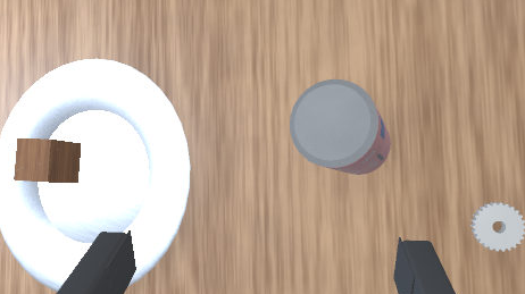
left or right from the gripper to the gear ... right
the gear forward distance from tips along the approach axis ... 155 mm
the can target offset from the gripper tips ... 38 mm right, 11 mm up, 109 mm forward
fingertips to the plate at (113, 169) ... 334 mm
sideways and up-down gripper shift to the surface at (89, 58) ... 210 mm left, 3 mm up
the block left/right of gripper ... left
tool tip to the block along axis ... 247 mm
fingertips to the surface at (89, 58) along approach axis ... 338 mm
